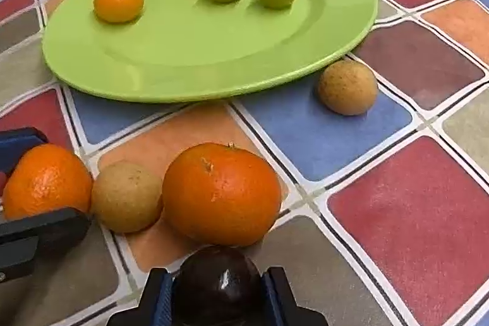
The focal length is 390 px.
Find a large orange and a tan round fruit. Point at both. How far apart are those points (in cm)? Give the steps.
Large orange: pixel (218, 193), depth ≈ 12.0 cm
Tan round fruit: pixel (124, 193), depth ≈ 14.0 cm
Difference in the image plane ≈ 3.5 cm
Depth difference = 14.0 - 12.0 = 2.0 cm
Straight-line distance = √(difference in the image plane² + depth difference²) = √(3.5² + 2.0²) = 4.0 cm
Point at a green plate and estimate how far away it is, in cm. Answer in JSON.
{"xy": [191, 47], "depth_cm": 22.0}
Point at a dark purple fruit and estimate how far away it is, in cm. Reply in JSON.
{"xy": [215, 290], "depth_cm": 11.0}
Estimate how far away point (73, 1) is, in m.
0.259
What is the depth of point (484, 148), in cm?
15.6
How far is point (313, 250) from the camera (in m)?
0.140
